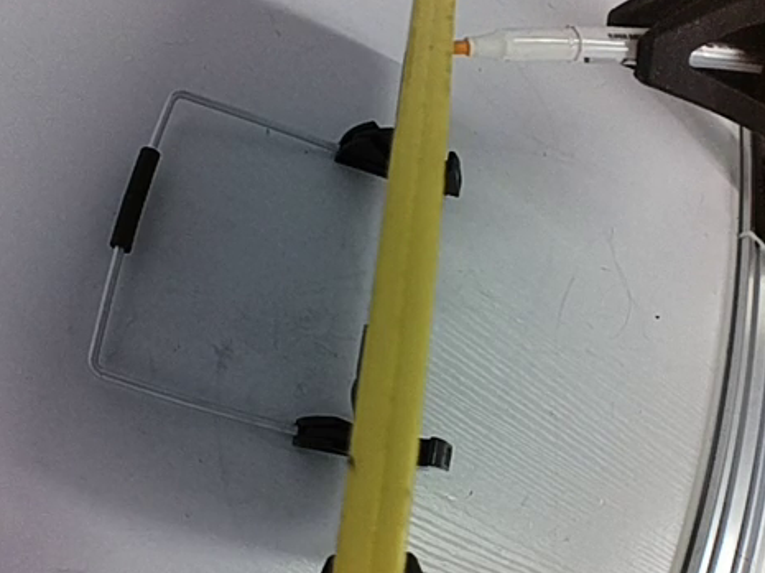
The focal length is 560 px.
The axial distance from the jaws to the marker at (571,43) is 7.5 centimeters.
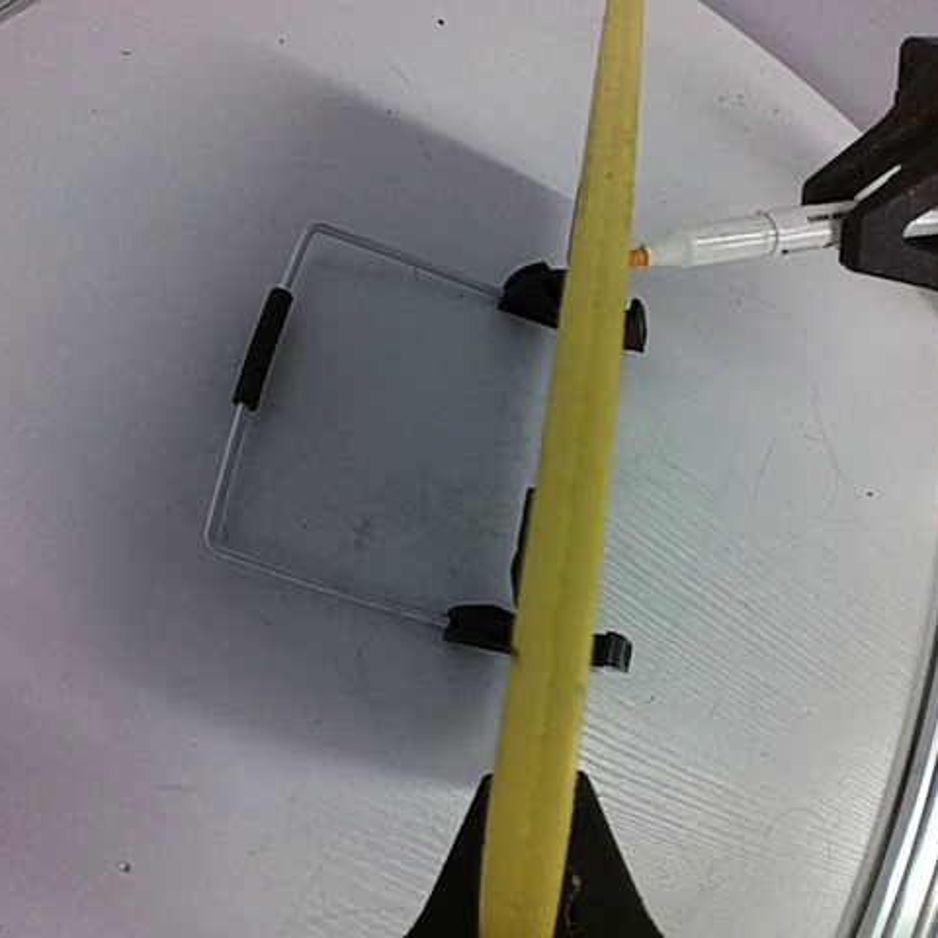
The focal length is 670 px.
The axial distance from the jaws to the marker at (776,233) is 7.3 centimeters.
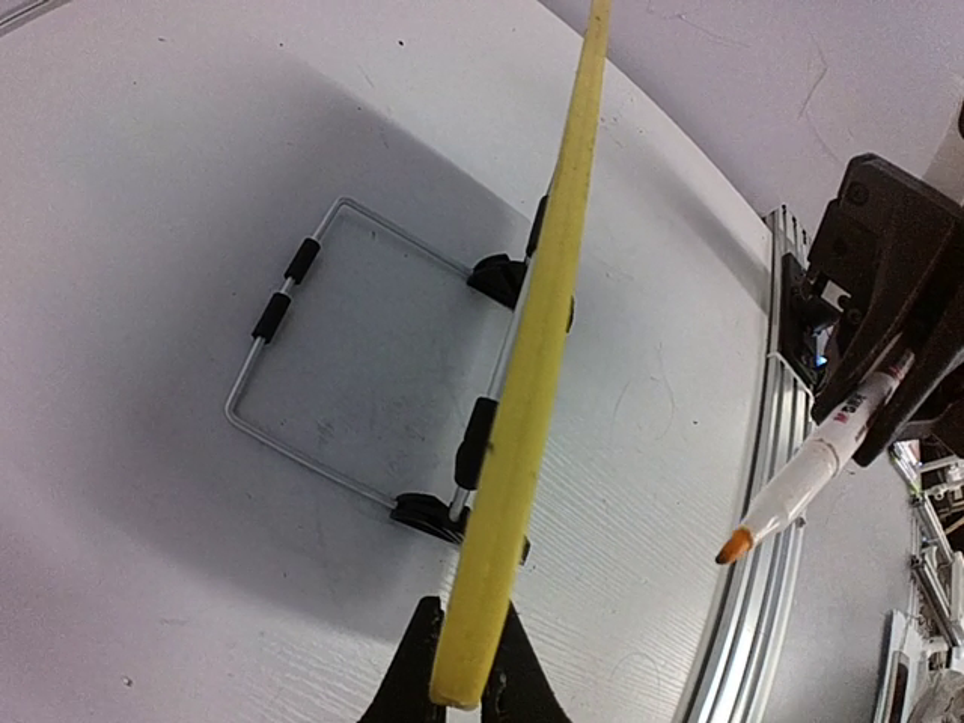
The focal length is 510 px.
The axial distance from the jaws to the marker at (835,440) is 0.8 centimeters.
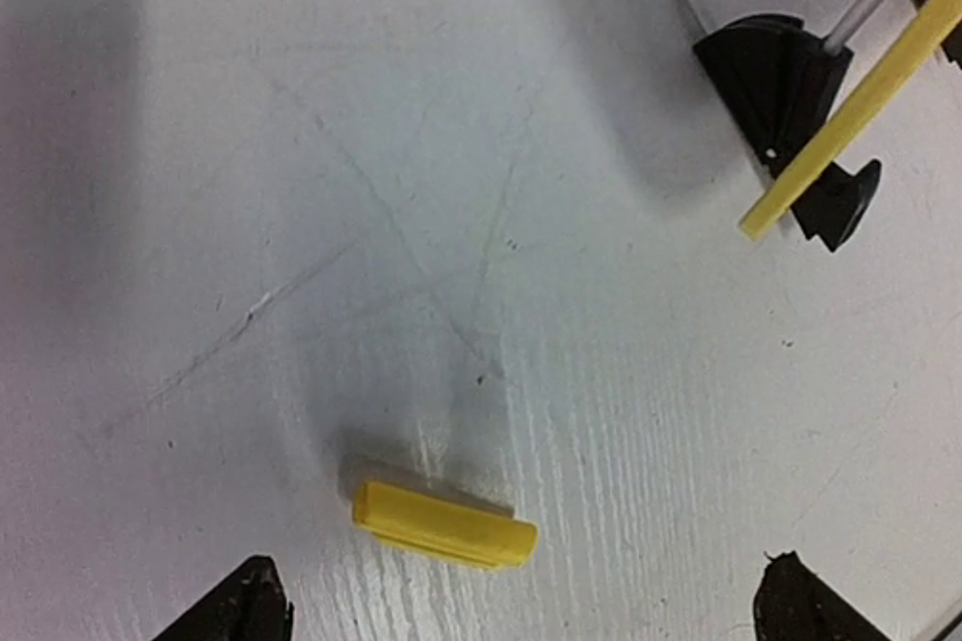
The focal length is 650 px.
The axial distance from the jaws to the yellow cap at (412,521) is 3.3 centimeters.
